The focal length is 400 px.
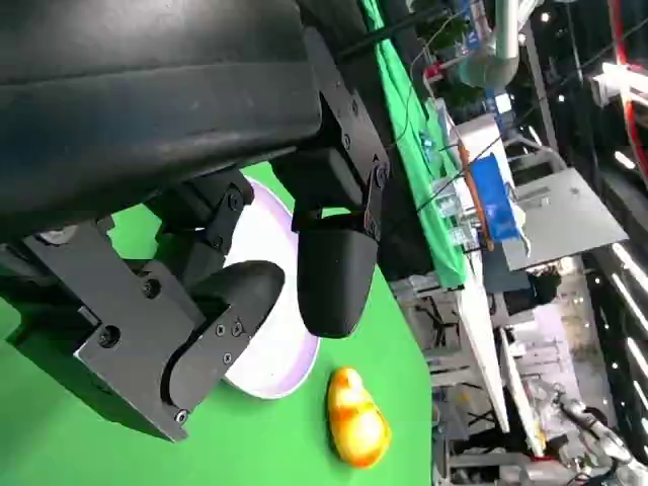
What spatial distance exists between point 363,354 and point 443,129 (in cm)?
125.3

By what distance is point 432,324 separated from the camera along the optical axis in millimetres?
3936

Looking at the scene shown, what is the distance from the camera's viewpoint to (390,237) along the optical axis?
114.9 centimetres

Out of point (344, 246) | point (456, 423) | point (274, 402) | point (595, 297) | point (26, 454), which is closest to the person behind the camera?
point (344, 246)

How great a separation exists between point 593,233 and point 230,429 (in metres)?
1.558

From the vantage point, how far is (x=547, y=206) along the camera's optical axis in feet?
5.299

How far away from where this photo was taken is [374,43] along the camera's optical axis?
0.830m

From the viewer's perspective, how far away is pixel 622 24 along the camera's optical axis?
3.453 metres

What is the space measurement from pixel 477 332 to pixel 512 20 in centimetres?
105.8

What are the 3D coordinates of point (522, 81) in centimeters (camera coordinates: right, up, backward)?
(204.7, 173.3, -418.3)

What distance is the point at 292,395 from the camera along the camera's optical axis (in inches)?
14.72

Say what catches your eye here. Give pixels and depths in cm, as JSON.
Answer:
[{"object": "plate", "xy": [289, 358], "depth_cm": 37.8}]

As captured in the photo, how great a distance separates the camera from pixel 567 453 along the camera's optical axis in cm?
245.8

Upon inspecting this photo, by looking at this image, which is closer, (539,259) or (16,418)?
(16,418)

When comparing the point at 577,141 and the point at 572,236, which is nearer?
the point at 572,236

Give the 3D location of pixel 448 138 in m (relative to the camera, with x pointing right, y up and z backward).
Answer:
(0.453, 0.408, -1.521)

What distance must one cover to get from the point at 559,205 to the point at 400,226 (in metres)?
0.881

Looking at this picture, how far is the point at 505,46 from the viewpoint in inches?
56.00
